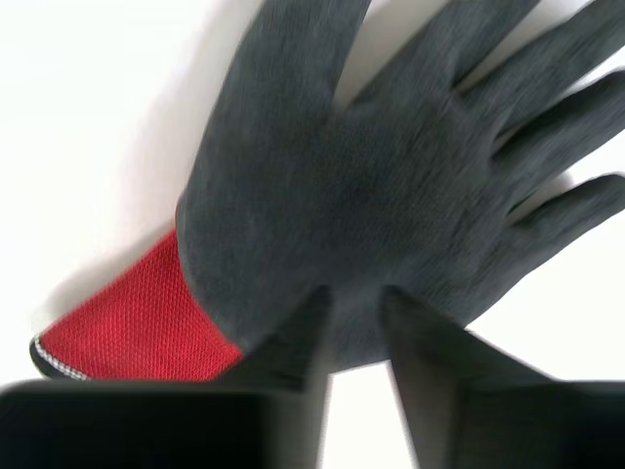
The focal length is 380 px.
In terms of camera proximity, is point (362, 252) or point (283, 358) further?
point (362, 252)

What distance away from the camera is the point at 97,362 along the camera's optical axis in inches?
5.71

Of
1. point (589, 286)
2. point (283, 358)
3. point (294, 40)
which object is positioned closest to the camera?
point (283, 358)

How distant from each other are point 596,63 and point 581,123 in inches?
0.86

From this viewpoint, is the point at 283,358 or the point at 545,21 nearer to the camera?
the point at 283,358

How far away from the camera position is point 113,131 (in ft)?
0.457

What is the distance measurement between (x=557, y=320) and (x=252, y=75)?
0.172 m

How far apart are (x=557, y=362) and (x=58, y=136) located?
0.779 ft

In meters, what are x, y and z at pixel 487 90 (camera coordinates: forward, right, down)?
(0.131, 0.060, -0.051)

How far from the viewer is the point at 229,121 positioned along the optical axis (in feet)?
0.411

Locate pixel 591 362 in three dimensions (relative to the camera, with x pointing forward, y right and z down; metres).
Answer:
(0.185, 0.135, 0.061)

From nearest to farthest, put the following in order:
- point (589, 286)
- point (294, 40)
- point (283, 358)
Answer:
point (283, 358) < point (294, 40) < point (589, 286)

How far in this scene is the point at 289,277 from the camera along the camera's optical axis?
0.143m

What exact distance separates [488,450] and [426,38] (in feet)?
0.404

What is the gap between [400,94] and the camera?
12.5 centimetres

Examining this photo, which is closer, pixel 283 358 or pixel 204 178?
pixel 283 358

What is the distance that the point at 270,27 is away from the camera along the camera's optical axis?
117 millimetres

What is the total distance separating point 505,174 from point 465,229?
2.4 cm

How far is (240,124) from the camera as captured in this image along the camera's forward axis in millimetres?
125

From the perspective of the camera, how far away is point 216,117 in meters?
0.127

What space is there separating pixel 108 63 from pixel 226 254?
8.0cm

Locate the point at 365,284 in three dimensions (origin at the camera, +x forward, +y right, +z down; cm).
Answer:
(14.2, 1.9, 1.8)

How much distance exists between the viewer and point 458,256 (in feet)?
0.456
